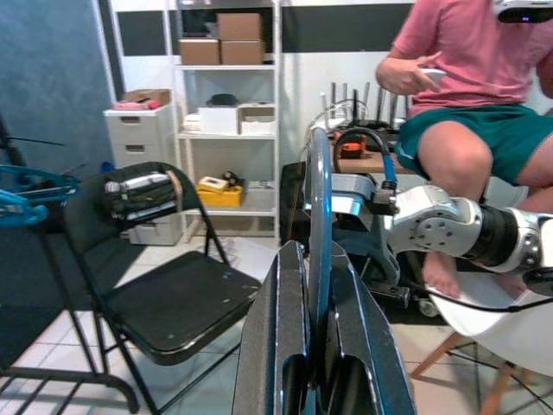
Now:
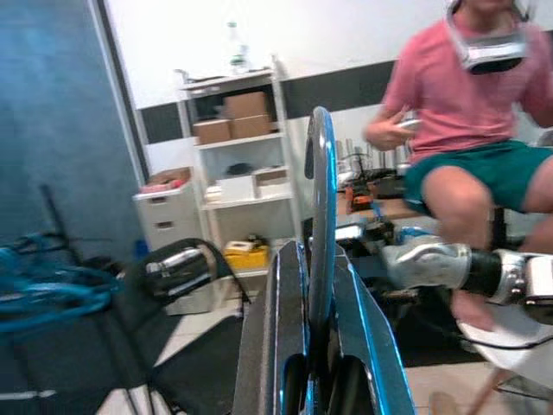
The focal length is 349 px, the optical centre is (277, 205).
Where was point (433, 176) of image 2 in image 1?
[433, 132]
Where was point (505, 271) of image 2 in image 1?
[522, 236]
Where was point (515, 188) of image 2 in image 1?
[516, 156]
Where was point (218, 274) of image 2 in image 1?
[184, 205]
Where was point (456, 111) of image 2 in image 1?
[472, 64]
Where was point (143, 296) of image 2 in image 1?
[98, 217]
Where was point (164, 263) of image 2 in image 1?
[126, 184]
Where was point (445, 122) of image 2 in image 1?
[456, 74]
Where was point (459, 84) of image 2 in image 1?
[483, 31]
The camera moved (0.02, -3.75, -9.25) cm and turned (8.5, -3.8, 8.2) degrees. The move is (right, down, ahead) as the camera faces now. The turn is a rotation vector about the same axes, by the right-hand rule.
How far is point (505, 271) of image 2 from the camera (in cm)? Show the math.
Match in image 1: (522, 236)
Lens distortion: small
Without the rotation = (522, 236) rotated by (-8.5, 3.8, -8.2) degrees = (569, 252)
Parallax in x = 569 - 505 = 64 px
Pixels from centre = 569 - 277 = 292 px
Depth = (focal length * move right - pixels from centre * move ahead) / parallax = (349 * 0.02 - 292 * (-9.25)) / 64 = (6.98 - (-2701)) / 64 = 2707.98 / 64 = 42.3 cm
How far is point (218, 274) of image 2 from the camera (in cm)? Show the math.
Match in image 1: (184, 205)
Lens distortion: small
Without the rotation = (184, 205) rotated by (-8.5, 3.8, -8.2) degrees = (212, 268)
Parallax in x = 212 - 218 = -6 px, too small to triangulate
Estimated depth ≈ 118.4 cm
